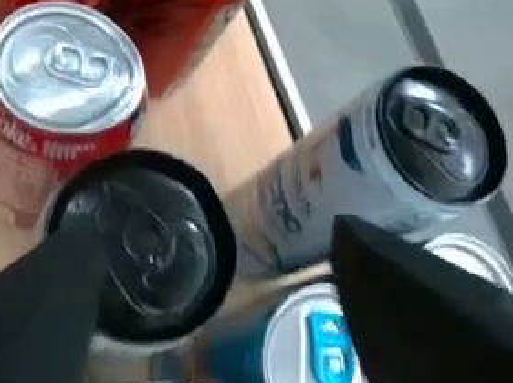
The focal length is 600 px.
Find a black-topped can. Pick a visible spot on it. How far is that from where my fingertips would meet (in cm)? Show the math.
Where the fingertips would meet: pixel (230, 246), depth ≈ 10.9 cm
Black-topped can: pixel (143, 245), depth ≈ 16.2 cm
Forward = object depth - fingertip depth = 16.2 - 10.9 = 5.3 cm
Right of the fingertips ≈ -1.9 cm
Down from the fingertips ≈ 0.9 cm
Total distance = sqrt(forward^2 + right^2 + down^2) = sqrt(5.3^2 + (-1.9)^2 + 0.9^2) = 5.7 cm
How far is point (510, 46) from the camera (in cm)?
180.2
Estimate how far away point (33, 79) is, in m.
0.205
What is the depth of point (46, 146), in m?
0.207
